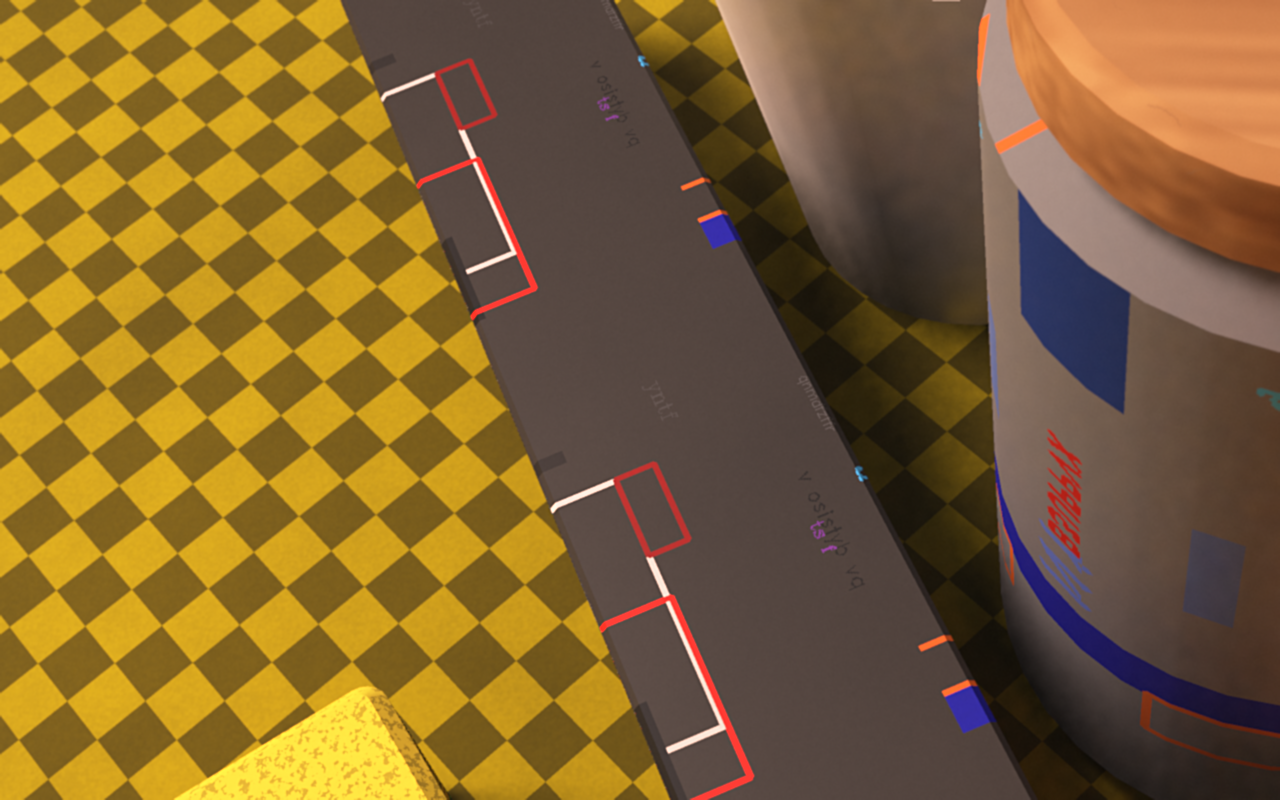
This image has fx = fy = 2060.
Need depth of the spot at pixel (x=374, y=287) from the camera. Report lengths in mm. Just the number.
339

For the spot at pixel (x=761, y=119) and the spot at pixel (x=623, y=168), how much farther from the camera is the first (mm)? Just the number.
64

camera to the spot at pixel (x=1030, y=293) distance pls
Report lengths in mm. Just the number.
198

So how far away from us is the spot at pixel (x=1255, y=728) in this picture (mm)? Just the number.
235

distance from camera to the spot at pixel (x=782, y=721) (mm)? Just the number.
232

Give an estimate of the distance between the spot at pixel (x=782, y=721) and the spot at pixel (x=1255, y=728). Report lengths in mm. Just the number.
54

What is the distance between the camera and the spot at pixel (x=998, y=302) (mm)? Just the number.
213

